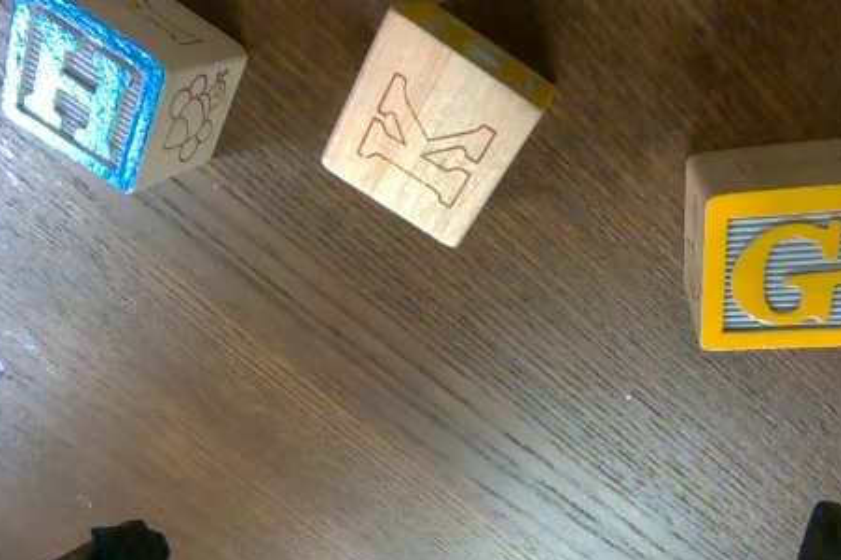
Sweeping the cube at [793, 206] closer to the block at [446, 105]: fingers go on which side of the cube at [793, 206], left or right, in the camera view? right
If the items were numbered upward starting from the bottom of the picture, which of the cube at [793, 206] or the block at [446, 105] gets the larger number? the block
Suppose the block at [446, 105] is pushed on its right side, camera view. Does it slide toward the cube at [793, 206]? no
